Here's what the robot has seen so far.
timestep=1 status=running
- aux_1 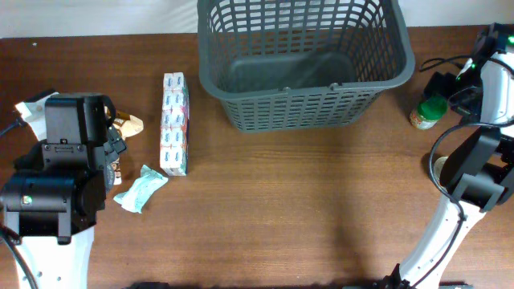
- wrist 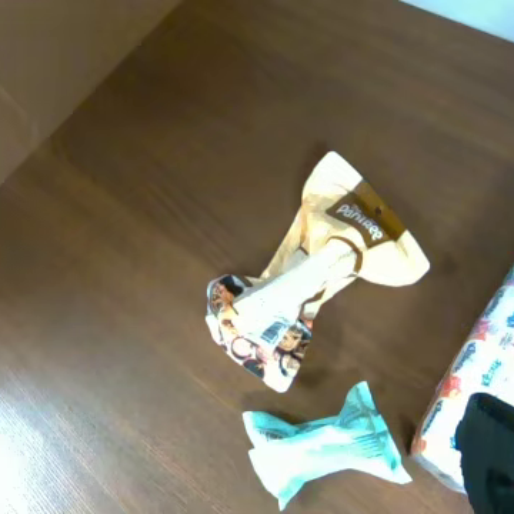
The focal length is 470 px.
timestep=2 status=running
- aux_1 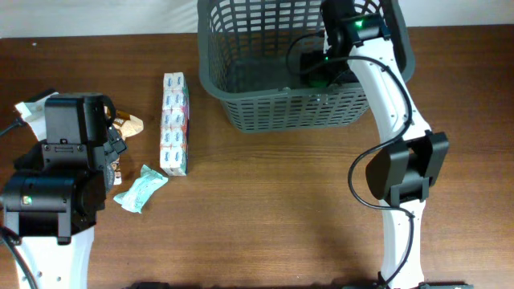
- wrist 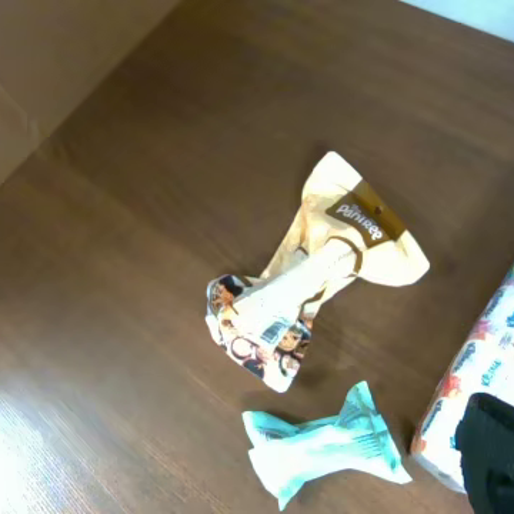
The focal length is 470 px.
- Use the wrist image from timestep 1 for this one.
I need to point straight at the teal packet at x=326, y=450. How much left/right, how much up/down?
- 7.3 centimeters right and 22.5 centimeters down, roughly.
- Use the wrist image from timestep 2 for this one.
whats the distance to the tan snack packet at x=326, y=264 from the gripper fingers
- I estimate 34.7 centimeters.
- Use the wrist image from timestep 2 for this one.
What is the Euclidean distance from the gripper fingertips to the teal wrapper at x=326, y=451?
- About 30.4 centimeters straight-line.
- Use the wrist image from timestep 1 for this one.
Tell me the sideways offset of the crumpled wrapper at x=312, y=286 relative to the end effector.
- Roughly 7.3 centimeters right for the crumpled wrapper at x=312, y=286.
